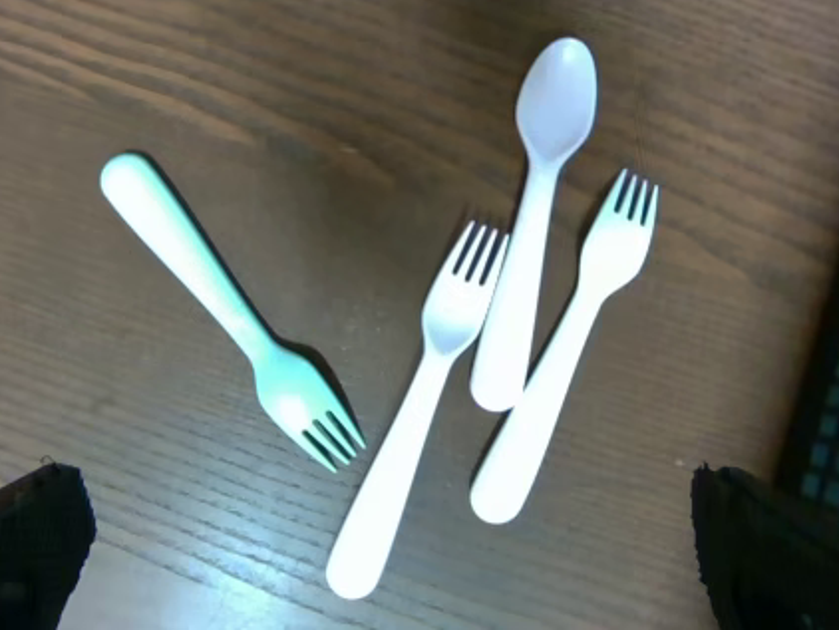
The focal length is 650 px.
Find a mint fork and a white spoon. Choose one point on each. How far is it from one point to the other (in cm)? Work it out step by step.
Mint fork: pixel (297, 398), depth ≈ 25.8 cm
White spoon: pixel (559, 86), depth ≈ 27.1 cm
Offset across the image ≈ 16.8 cm
Depth offset = 27.1 - 25.8 = 1.3 cm
Distance = √(offset across the image² + depth offset²) = √(16.8² + 1.3²) = 16.9 cm
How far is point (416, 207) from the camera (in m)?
0.277
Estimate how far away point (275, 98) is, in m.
0.279
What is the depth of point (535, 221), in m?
0.275
